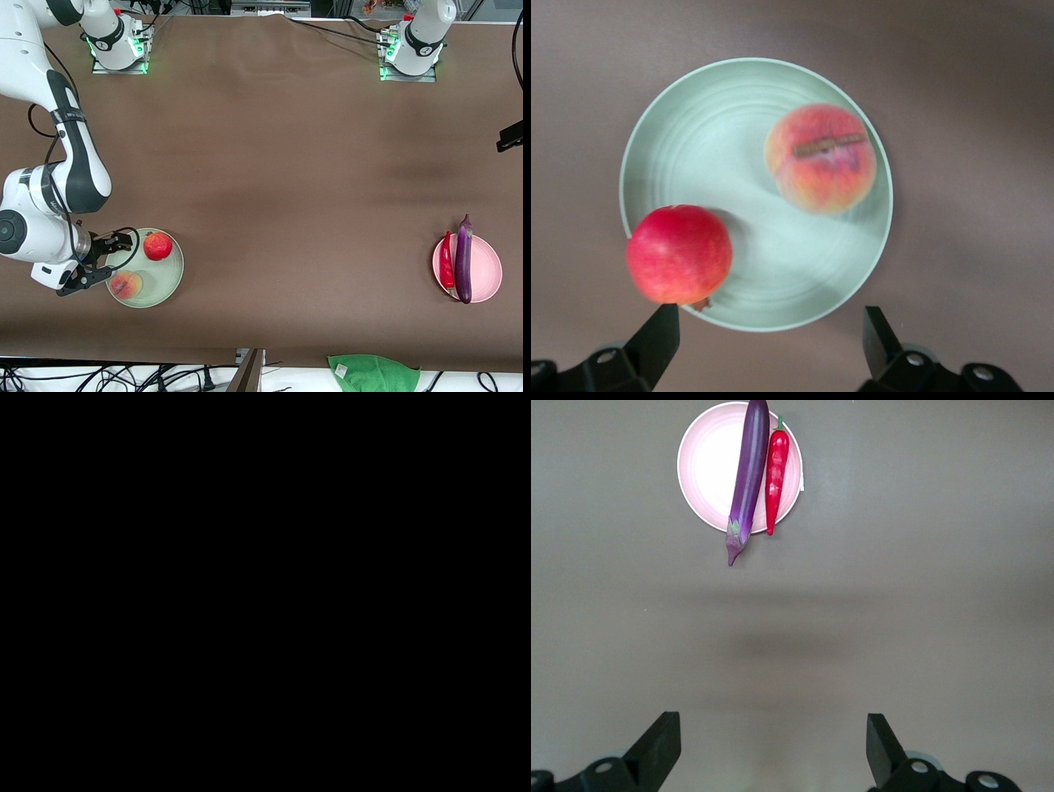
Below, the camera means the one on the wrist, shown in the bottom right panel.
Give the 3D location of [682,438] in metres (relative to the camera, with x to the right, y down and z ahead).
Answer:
(-0.183, -0.262, 0.512)

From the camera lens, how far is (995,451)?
1.705 feet

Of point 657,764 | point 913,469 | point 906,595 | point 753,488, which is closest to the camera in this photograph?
point 657,764

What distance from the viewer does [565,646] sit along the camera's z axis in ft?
1.913

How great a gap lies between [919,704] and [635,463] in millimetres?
667

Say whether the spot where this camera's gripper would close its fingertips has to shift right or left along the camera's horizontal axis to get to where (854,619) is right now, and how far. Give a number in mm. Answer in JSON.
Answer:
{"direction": "right", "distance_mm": 118}

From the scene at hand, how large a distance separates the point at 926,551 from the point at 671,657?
19.72 inches

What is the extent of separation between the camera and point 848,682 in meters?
0.600

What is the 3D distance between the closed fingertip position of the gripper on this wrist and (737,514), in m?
0.378

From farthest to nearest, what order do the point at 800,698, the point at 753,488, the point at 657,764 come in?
1. the point at 800,698
2. the point at 753,488
3. the point at 657,764

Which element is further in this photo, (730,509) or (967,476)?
(967,476)

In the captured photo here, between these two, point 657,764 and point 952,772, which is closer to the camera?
point 657,764

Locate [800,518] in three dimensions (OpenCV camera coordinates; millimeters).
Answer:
(10, -138, 540)

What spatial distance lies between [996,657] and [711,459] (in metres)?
0.622

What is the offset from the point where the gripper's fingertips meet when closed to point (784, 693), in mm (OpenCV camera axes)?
(-9, 116, 440)

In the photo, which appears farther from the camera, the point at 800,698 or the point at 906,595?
the point at 800,698

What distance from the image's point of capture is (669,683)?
599 mm

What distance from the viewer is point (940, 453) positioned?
1.706 feet

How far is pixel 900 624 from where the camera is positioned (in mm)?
579

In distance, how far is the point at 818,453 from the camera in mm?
519

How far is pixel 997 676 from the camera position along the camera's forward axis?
59.8 cm

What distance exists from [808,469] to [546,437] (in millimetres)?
426

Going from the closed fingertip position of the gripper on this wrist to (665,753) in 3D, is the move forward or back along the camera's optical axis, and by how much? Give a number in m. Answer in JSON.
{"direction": "back", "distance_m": 0.031}

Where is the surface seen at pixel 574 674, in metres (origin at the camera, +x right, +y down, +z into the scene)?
(-0.417, 0.141, 0.594)

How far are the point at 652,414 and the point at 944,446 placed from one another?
0.477 meters

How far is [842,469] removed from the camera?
1.720 ft

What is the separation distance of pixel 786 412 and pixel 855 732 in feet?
1.929
